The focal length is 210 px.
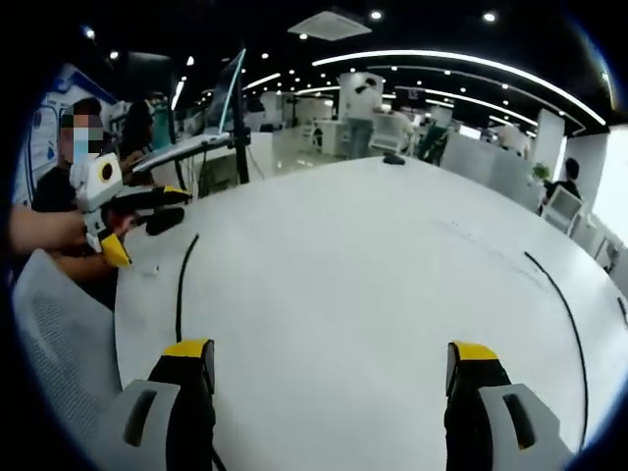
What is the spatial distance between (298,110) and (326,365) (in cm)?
583.1

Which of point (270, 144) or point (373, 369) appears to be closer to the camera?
point (373, 369)

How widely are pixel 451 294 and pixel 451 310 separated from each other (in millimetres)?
28

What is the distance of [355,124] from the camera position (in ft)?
10.029

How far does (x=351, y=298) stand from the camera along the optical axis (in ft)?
0.760

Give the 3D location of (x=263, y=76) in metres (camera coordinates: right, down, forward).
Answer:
(-1.507, -4.346, 3.961)

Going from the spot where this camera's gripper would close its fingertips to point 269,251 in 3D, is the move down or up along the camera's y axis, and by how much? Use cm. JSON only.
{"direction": "up", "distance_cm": 4.9}

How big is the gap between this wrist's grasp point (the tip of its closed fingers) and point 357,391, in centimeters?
7.3

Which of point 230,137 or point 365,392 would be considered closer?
point 365,392

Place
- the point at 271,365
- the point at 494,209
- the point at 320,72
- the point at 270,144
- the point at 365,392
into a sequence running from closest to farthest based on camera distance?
1. the point at 365,392
2. the point at 271,365
3. the point at 494,209
4. the point at 270,144
5. the point at 320,72

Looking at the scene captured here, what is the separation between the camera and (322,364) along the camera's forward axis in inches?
6.54

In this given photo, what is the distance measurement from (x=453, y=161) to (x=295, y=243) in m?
0.991

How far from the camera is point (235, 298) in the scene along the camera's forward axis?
225mm

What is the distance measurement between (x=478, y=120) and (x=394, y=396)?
3.820m

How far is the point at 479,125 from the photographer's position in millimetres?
2181

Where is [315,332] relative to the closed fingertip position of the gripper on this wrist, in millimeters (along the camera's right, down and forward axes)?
(-10, 28, 70)

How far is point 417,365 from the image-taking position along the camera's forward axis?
158 mm

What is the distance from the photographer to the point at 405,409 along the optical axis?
123 millimetres

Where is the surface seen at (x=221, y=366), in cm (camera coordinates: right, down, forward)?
(-9.5, 11.7, 15.5)

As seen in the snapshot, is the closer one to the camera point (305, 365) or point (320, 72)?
point (305, 365)

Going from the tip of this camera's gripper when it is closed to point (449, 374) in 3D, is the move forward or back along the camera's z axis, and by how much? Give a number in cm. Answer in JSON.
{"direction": "back", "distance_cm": 4.9}

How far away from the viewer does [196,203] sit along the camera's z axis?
0.452m

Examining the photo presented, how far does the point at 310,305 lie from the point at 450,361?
0.163 metres

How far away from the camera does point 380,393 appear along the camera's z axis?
14.0 centimetres

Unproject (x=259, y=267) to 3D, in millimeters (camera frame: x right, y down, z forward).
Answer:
(-84, 33, 273)

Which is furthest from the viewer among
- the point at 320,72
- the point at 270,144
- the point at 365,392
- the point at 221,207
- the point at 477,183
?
the point at 320,72

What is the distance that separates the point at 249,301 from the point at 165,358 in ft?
0.523
